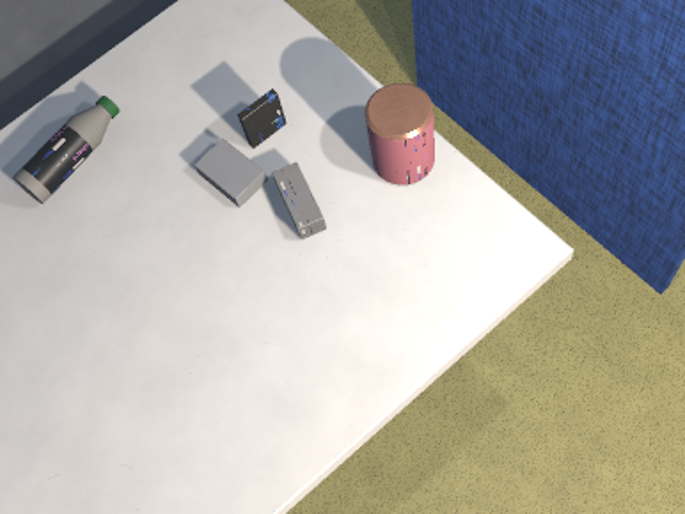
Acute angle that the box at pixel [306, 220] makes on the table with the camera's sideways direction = 67°
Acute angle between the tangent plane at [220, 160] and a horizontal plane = 0°
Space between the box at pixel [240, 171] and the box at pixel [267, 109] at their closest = 1.9 centimeters
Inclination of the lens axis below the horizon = 65°
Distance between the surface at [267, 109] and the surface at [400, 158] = 17.8 centimeters
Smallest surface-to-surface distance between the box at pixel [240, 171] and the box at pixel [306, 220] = 1.2 centimeters
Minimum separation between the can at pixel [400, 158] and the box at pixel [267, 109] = 11.8 centimeters
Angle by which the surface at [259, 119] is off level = 89°
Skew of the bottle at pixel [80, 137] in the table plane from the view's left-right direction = 53°
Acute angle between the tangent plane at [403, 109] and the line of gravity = 90°
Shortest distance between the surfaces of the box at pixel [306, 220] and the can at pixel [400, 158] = 8.1 centimeters
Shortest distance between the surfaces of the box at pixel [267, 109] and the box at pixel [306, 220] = 6.0 centimeters
